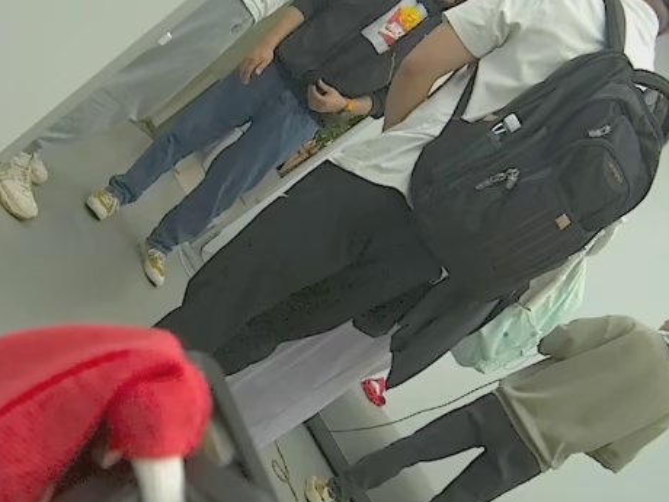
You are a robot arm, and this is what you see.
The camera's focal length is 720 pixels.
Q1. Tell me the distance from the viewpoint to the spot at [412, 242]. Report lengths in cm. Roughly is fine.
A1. Maybe 140 cm.

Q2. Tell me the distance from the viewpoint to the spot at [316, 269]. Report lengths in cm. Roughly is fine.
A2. Maybe 143 cm.

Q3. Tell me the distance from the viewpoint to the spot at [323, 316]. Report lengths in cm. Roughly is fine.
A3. Maybe 149 cm.

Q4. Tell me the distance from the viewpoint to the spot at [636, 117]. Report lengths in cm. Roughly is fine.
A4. Maybe 125 cm.

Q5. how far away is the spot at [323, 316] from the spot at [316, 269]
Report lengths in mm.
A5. Somewhere around 113 mm.

